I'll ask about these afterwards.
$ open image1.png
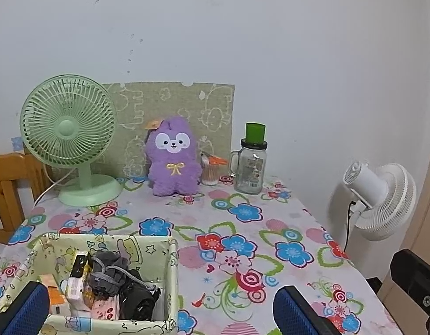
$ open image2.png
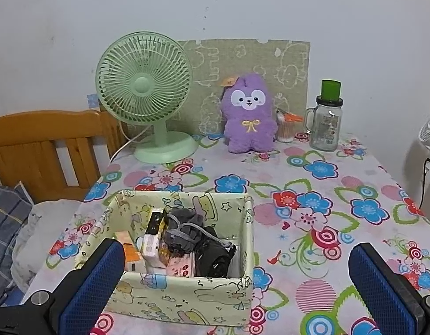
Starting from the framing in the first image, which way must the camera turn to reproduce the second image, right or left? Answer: left
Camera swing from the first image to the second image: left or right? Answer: left
